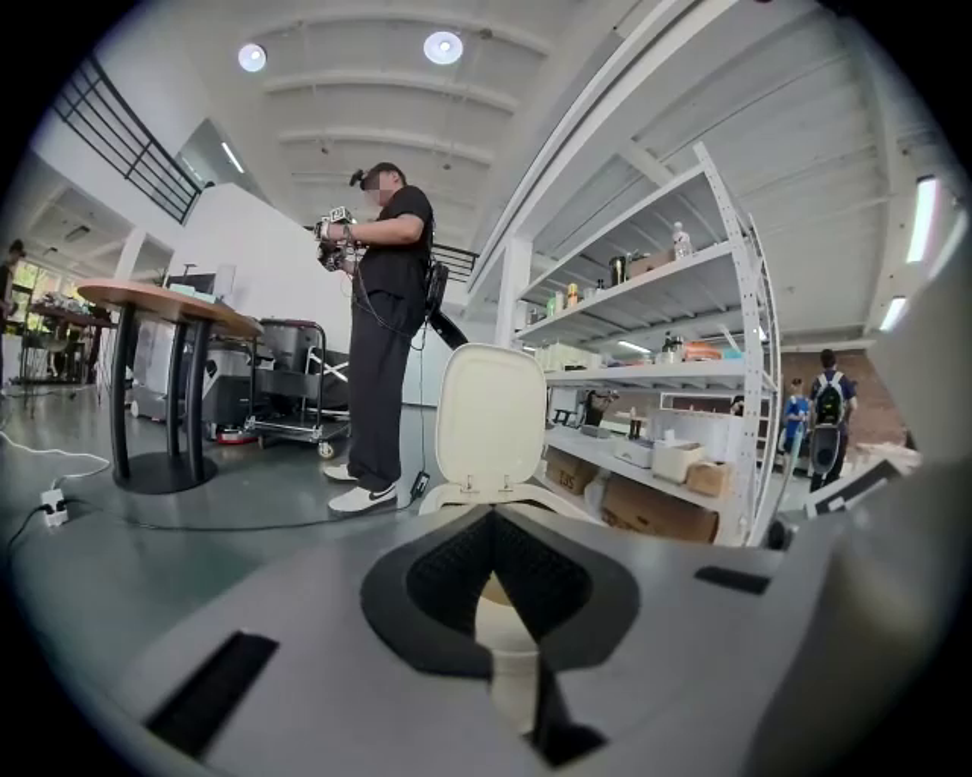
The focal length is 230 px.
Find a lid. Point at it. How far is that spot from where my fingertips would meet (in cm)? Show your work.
Where the fingertips would meet: pixel (504, 495), depth ≈ 11.0 cm
Lid: pixel (491, 425), depth ≈ 36.7 cm
Ahead = object depth − fingertip depth = 36.7 − 11.0 = 25.7 cm
Right of the fingertips ≈ -0.5 cm
Down from the fingertips ≈ 0.4 cm
Total distance = √(ahead² + right² + down²) = √(25.7² + (-0.5)² + 0.4²) = 25.7 cm
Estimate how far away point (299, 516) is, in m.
0.64
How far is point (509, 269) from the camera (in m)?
2.16
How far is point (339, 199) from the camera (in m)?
4.34
